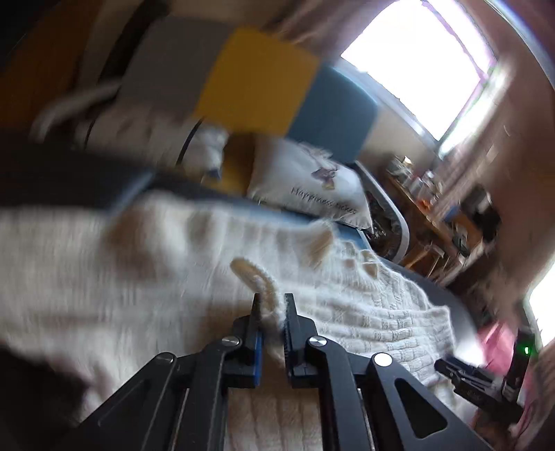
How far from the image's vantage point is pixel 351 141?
0.856m

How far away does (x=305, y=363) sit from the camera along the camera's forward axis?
0.071 metres

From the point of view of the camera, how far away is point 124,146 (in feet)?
1.424

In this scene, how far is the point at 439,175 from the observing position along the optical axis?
1169mm

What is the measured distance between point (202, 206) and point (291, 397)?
0.181m

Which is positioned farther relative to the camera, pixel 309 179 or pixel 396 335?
pixel 309 179

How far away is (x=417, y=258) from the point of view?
1.113m

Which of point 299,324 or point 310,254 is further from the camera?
point 310,254

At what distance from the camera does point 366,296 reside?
237mm

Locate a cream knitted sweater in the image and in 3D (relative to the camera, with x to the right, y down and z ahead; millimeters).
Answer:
[364, 305], at (102, 71, 214)

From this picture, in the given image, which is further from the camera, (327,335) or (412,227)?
(412,227)

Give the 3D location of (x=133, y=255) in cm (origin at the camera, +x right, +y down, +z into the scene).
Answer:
(-10.5, 1.0, 13.5)

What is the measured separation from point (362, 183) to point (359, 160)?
1.425ft

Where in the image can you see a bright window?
(416, 66)

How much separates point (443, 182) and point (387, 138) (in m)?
0.549

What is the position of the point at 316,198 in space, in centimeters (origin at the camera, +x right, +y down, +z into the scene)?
(14.8, -14.7, 70.3)

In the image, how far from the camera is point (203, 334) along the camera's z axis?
128 millimetres

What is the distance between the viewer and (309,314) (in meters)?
0.172

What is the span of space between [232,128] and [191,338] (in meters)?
0.811
